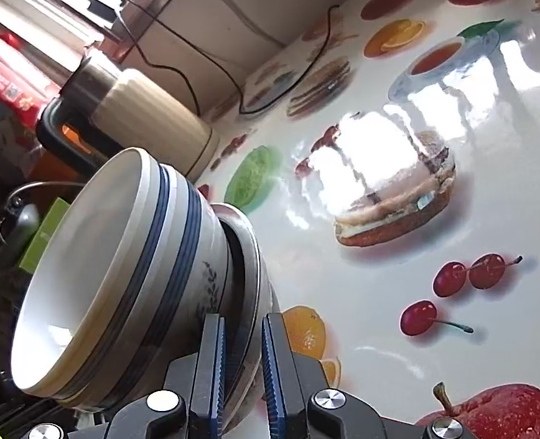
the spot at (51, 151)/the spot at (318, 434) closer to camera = the spot at (318, 434)
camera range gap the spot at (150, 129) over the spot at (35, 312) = 34 cm
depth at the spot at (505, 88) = 21 cm
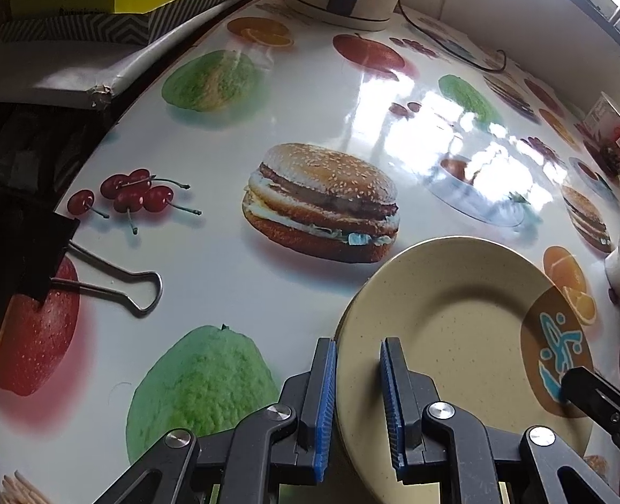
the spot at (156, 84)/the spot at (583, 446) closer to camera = the spot at (583, 446)
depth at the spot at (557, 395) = 12 cm
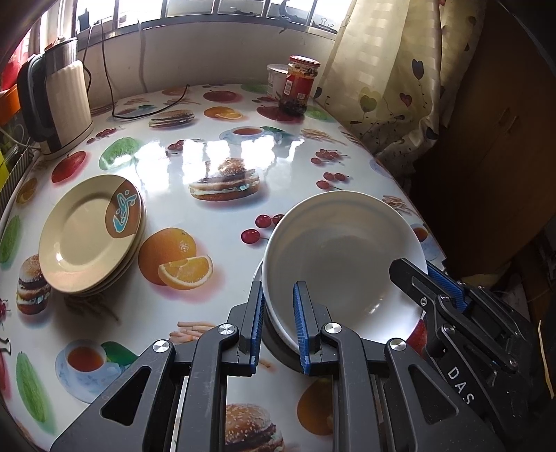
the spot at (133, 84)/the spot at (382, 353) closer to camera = the spot at (382, 353)
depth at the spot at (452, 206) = 70 cm
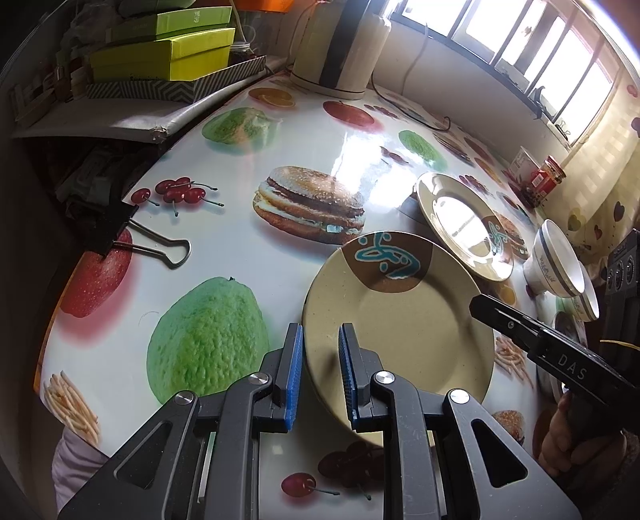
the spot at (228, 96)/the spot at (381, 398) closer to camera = the spot at (381, 398)
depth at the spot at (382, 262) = 16 cm
